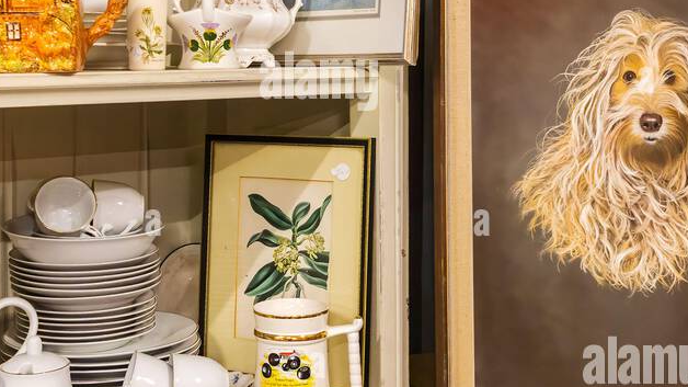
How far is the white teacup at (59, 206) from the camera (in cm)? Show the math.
Opposite edges: (31, 206), (96, 206)
Real span ≈ 8.8 cm
Apparent span = 96 − 31 = 65 px
Focal length ≈ 1060 px
Depth = focal length × real span / apparent span = 1060 × 8.8 / 65 = 143.5 cm
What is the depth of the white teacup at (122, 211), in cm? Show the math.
Opposite edges: (95, 209), (147, 208)
Real span ≈ 7.2 cm
Apparent span = √((147 − 95)² + (209 − 208)²) = 52 px
Depth = focal length × real span / apparent span = 1060 × 7.2 / 52 = 146.8 cm
